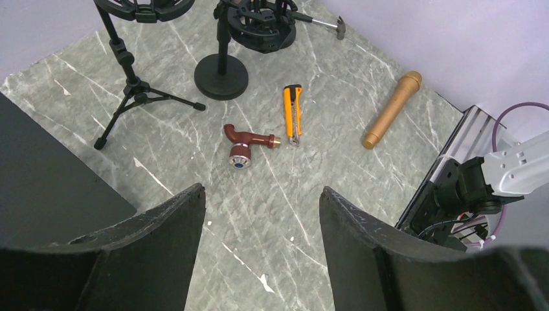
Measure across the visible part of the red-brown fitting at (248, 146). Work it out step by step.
Actual size ≈ 6.9 cm
Edge pixels: (243, 168), (252, 133)
Size in pixels = sqrt((252 - 243)^2 + (168 - 133)^2) = 36 px
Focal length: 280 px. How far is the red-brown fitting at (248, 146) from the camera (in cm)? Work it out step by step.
Distance = focal length * actual size / size in pixels = 280 * 6.9 / 36 = 53.7 cm
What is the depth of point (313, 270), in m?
0.466
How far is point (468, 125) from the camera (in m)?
0.660
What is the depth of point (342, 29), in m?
0.692
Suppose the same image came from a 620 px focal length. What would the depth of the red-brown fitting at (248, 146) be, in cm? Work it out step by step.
Distance = focal length * actual size / size in pixels = 620 * 6.9 / 36 = 118.8 cm
